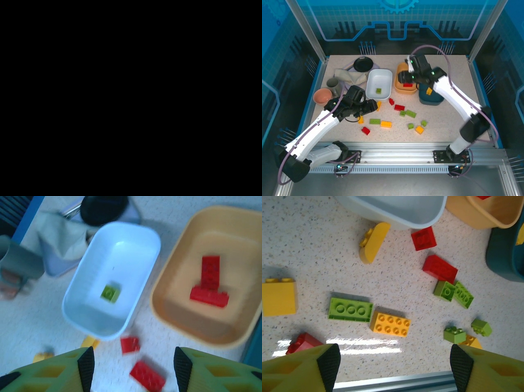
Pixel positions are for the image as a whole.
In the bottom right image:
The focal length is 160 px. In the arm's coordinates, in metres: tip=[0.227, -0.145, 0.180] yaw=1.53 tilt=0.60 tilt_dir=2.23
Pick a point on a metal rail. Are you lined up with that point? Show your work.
Metal rail: pixel (393, 385)
Where the gripper would land if lowered straight down: (345, 306)
Offset right in the image ≈ 0.087 m
Offset up in the image ≈ -0.165 m
Image right, in the arm's axes = (cos(yaw), sin(yaw)) = (cos(1.53), sin(1.53)) = (0.041, 0.999)
Image up, in the arm's axes = (-sin(yaw), cos(yaw)) = (-0.999, 0.041)
Move = offset right × image right + offset up × image up = 0.087 × (0.041, 0.999) + (-0.165) × (-0.999, 0.041) = (0.168, 0.080) m
Goal = tip + move = (0.227, -0.145) + (0.168, 0.080) = (0.395, -0.065) m
Length of the move = √(0.168² + 0.080²) = 0.186 m
Lined up (within 0.02 m)? 0.186 ≥ 0.02, so no
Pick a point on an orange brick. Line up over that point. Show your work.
Orange brick: pixel (390, 324)
Where the gripper would land if lowered straight down: (345, 306)
Offset right in the image ≈ 0.069 m
Offset up in the image ≈ -0.032 m
Image right, in the arm's axes = (cos(yaw), sin(yaw)) = (cos(1.53), sin(1.53)) = (0.041, 0.999)
Image up, in the arm's axes = (-sin(yaw), cos(yaw)) = (-0.999, 0.041)
Move = offset right × image right + offset up × image up = 0.069 × (0.041, 0.999) + (-0.032) × (-0.999, 0.041) = (0.035, 0.068) m
Goal = tip + move = (0.227, -0.145) + (0.035, 0.068) = (0.262, -0.077) m
Length of the move = √(0.035² + 0.068²) = 0.076 m
Already lined up (within 0.02 m)? 0.076 ≥ 0.02, so no
